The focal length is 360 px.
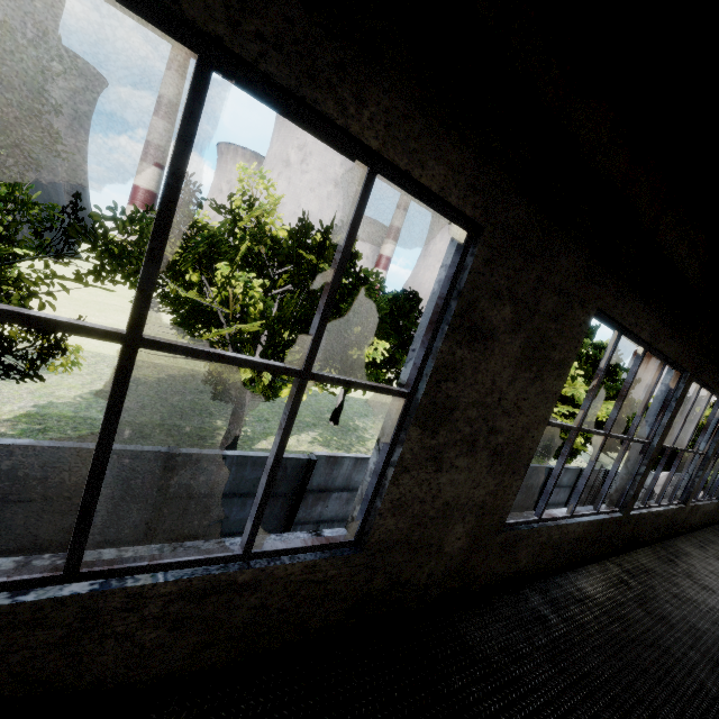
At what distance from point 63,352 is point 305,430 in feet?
43.0

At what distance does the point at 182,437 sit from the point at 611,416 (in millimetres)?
14679

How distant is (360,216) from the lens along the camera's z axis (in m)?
2.09

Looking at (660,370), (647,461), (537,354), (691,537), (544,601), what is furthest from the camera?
(691,537)

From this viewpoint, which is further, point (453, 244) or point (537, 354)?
point (537, 354)

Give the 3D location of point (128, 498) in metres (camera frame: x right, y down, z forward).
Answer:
(-4.05, 2.44, 6.31)

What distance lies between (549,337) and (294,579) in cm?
299

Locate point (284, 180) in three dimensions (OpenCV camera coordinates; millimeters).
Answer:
(-14248, -34174, 68562)

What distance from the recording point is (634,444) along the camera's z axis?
6270 millimetres

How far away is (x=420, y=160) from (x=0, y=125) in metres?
10.4

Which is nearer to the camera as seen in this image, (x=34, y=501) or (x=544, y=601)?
(x=544, y=601)

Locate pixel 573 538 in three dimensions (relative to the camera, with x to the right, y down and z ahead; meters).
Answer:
(3.13, 2.62, 5.27)

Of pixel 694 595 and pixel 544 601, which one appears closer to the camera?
pixel 544 601

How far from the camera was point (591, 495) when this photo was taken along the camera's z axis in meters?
18.3

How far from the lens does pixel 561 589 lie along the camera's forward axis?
5.03 meters

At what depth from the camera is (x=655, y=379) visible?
5426 mm

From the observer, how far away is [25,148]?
26.1 ft

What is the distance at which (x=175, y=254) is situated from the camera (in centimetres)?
1039

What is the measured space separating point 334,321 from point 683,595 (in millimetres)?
9804

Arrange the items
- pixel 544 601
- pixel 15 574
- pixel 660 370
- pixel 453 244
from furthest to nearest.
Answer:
1. pixel 660 370
2. pixel 544 601
3. pixel 453 244
4. pixel 15 574

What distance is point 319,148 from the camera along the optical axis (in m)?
68.1

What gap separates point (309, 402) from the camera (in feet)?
83.6

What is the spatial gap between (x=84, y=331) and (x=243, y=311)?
478 inches
